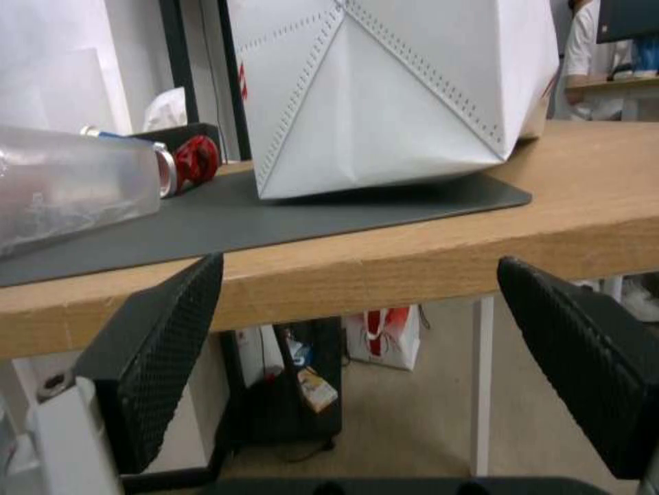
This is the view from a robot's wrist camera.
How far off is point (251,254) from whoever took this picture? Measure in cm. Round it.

19cm

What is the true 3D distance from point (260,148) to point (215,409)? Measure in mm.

1040mm

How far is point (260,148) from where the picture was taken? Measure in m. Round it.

0.27m

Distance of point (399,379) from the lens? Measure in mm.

1339mm

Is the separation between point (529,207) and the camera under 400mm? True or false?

True

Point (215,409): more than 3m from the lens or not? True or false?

False

